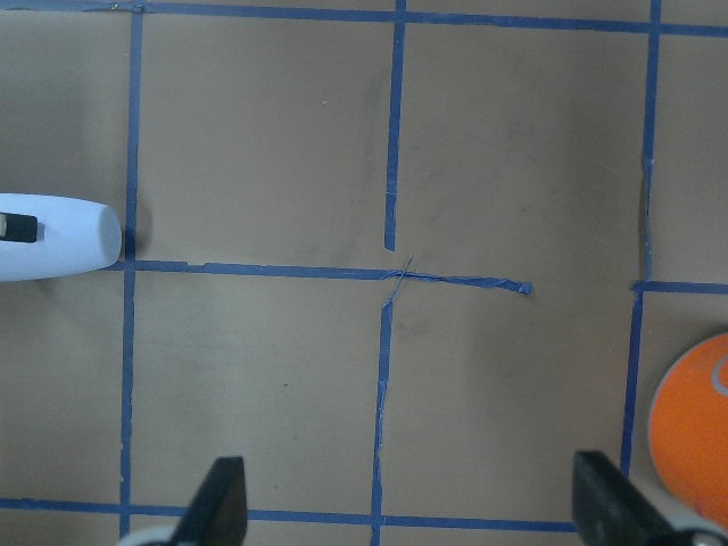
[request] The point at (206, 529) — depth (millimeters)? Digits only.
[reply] 111
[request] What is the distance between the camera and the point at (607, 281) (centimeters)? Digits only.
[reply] 50.2
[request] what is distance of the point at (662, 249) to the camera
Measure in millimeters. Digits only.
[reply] 500
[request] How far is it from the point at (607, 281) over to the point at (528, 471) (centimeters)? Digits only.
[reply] 19.8
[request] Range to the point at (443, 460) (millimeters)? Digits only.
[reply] 510
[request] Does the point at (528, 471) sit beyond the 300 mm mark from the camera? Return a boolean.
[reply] True
